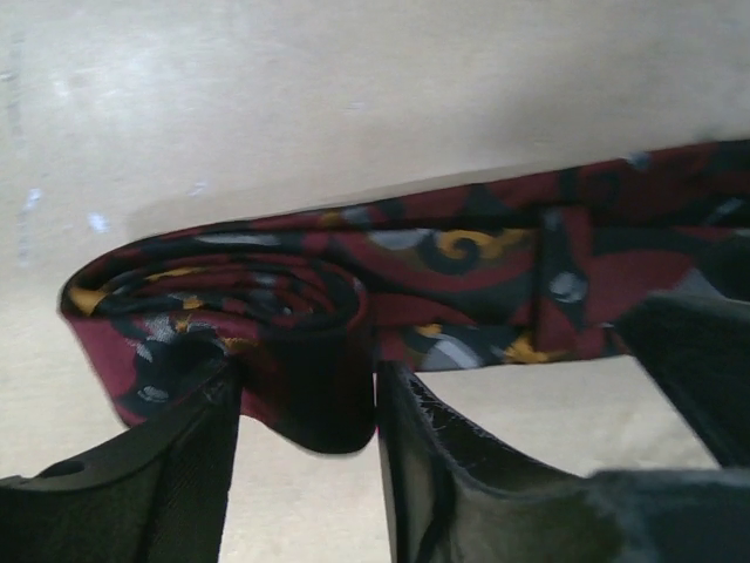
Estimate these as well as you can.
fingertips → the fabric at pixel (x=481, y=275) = 2.2 inches.
